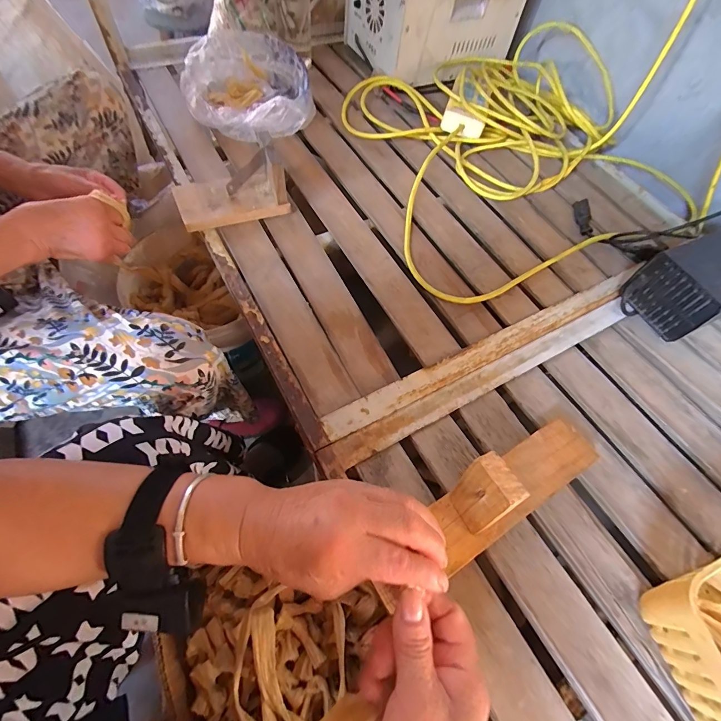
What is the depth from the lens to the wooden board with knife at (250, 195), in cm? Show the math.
Edges: (179, 214), (284, 172)
Actual size across the view ≈ 16.7 cm
Apparent size = √((284 − 179)² + (214 − 172)²) = 113 px
Focal length ≈ 370 px
Distance = focal length × actual size ÷ apparent size = 370 × 16.7 ÷ 113 = 54.7 cm
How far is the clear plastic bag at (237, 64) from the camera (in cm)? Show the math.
Edges: (179, 86), (310, 86)
Actual size across the view ≈ 25.0 cm
Apparent size = 310 − 179 = 131 px
Distance = focal length × actual size ÷ apparent size = 370 × 25.0 ÷ 131 = 70.6 cm
